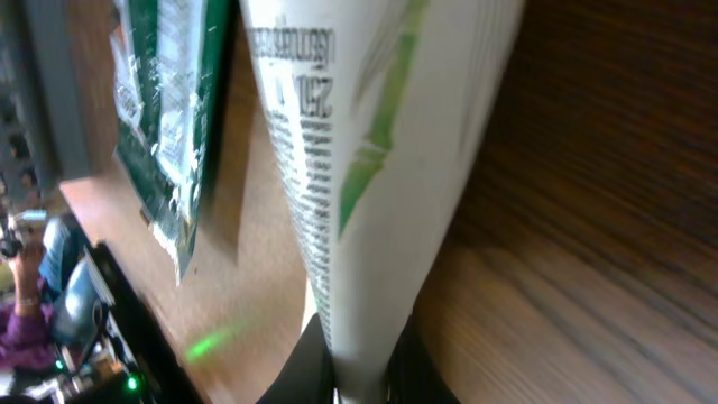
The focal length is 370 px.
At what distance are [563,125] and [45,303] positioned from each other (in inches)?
82.47

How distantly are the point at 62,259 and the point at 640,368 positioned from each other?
1953 millimetres

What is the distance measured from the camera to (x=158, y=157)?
0.705ft

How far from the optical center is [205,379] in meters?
0.310

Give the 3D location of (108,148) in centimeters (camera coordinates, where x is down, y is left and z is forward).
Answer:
(-4.8, 22.5, 32.9)

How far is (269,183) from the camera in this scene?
16.3cm

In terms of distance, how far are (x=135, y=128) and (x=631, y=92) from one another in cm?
24.7

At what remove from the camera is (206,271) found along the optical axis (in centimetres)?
24.2

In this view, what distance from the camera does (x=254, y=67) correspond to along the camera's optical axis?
0.491ft

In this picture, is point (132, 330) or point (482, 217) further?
point (132, 330)

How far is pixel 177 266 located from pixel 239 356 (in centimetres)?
7.4

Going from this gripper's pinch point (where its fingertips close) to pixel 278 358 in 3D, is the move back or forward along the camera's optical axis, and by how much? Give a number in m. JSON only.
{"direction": "forward", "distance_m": 0.108}

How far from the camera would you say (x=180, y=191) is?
0.664ft

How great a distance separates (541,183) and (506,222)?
0.013 m

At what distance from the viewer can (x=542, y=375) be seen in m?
0.097

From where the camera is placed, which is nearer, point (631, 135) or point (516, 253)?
point (631, 135)

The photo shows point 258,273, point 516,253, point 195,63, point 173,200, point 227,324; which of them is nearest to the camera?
point 516,253

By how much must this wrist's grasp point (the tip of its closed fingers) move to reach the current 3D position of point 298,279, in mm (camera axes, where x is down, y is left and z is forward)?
(1, 26, 72)

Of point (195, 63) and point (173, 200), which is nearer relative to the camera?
point (195, 63)

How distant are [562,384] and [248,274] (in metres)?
0.156

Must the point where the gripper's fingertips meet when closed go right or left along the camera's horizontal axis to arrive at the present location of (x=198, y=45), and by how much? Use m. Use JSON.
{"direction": "left", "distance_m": 0.065}

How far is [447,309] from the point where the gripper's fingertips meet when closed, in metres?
0.034

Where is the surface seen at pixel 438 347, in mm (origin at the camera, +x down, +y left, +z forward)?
(48, -27, 120)

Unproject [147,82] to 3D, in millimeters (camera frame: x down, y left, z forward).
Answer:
(-63, 111, 193)

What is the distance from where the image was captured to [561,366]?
0.093m

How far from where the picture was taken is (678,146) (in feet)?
0.219

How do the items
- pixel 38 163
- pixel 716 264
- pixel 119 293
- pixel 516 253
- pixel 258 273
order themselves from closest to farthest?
pixel 716 264, pixel 516 253, pixel 258 273, pixel 38 163, pixel 119 293
